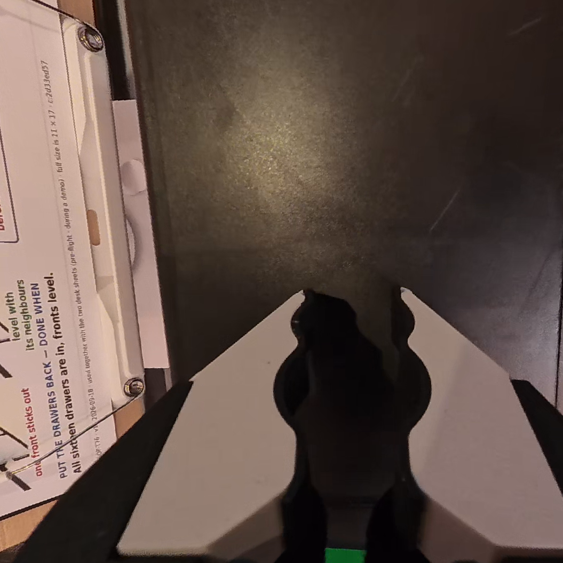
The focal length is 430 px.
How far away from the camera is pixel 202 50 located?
0.538ft

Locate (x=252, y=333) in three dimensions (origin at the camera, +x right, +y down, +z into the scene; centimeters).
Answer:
(-0.6, 1.5, 11.3)

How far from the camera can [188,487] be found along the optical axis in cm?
7.1

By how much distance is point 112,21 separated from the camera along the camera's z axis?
1.344 ft

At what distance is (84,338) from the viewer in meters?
0.270

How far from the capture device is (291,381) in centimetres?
9.8

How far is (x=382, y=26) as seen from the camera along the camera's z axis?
5.77 inches

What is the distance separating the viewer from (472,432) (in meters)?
0.074

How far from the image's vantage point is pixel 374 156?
0.149 meters

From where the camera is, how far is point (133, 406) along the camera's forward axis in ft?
0.952
